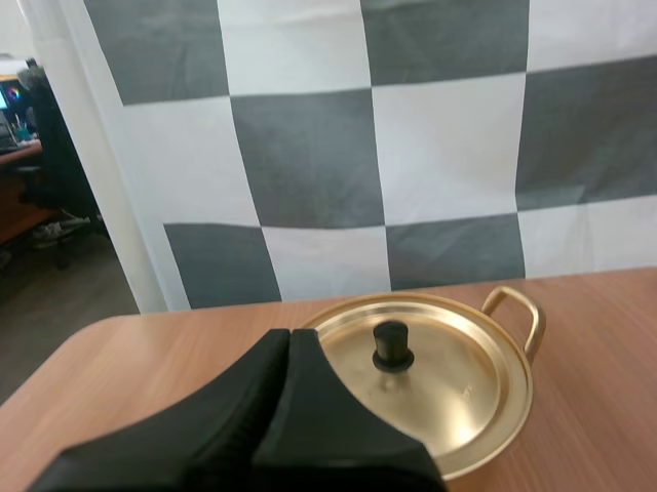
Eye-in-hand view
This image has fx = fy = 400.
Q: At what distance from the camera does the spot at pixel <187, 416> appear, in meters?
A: 0.067
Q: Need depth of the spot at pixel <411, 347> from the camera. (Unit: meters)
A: 0.274
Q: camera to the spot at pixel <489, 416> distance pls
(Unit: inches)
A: 8.8
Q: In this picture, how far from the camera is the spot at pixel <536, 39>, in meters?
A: 0.382
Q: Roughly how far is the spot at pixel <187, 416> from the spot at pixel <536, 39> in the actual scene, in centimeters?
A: 44.6
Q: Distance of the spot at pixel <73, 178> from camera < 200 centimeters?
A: no
